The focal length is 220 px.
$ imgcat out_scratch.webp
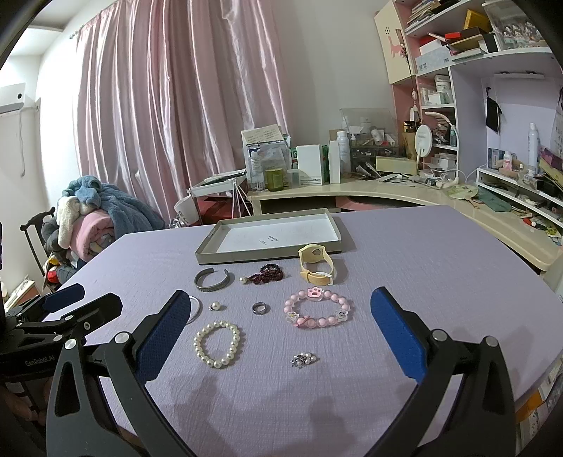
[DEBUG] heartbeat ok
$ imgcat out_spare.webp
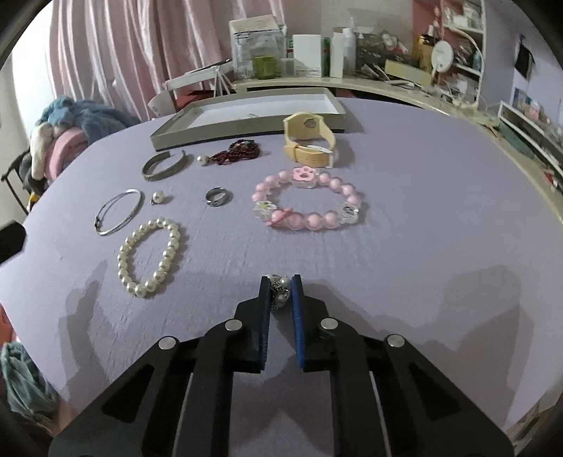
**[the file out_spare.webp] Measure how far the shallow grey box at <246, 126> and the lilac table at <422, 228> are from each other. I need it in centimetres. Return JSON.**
{"result_cm": 24.5}

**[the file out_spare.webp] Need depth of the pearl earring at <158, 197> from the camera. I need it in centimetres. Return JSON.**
{"result_cm": 19.7}

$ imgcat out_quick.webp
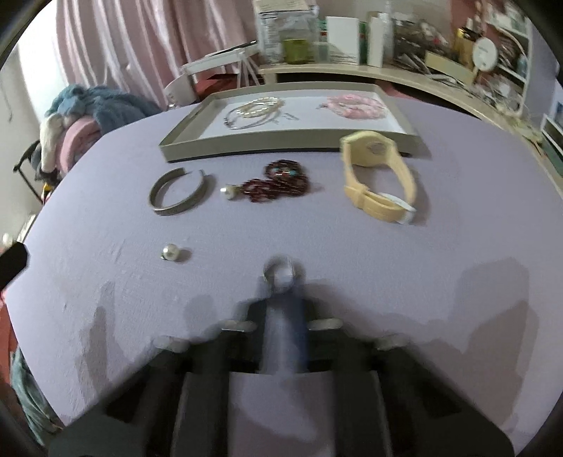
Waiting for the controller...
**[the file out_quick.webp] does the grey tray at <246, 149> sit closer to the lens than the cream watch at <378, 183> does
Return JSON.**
{"result": false}

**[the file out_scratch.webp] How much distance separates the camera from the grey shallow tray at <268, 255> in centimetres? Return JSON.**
{"result_cm": 41.6}

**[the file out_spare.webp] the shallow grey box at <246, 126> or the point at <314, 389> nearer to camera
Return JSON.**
{"result": "point at <314, 389>"}

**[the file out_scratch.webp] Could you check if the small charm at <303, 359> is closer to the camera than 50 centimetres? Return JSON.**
{"result": true}

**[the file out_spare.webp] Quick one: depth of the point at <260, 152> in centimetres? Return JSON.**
{"result_cm": 24.8}

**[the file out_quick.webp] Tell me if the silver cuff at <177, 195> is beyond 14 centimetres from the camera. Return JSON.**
{"result": true}

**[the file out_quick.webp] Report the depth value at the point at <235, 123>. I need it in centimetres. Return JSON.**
{"result_cm": 28.5}

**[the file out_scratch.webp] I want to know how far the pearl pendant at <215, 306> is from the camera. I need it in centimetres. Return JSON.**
{"result_cm": 30.4}

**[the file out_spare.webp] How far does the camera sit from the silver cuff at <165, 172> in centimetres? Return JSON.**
{"result_cm": 23.2}

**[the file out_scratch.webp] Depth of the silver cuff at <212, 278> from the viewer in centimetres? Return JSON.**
{"result_cm": 38.6}

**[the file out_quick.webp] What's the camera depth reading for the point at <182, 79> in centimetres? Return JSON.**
{"result_cm": 52.6}

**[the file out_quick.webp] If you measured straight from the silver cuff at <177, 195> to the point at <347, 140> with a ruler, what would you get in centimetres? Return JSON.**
{"result_cm": 17.1}

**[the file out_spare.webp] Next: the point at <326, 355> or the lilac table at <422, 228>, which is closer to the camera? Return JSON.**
{"result": "point at <326, 355>"}

